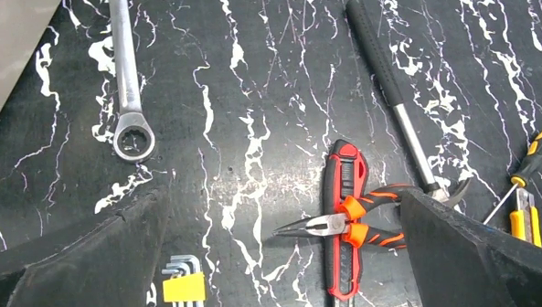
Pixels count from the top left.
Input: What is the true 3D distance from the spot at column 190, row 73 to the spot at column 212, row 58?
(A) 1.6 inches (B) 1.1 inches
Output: B
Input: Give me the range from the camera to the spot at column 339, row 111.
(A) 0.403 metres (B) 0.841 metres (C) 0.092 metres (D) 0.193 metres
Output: A
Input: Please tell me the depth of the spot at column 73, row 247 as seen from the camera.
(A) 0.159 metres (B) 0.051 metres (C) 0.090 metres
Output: C
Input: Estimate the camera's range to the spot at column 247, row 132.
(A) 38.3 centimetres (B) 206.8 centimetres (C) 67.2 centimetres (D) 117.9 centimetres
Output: A
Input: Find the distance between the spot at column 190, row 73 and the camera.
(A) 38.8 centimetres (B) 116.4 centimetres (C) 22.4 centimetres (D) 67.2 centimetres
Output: A
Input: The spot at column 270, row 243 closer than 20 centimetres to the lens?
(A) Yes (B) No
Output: B
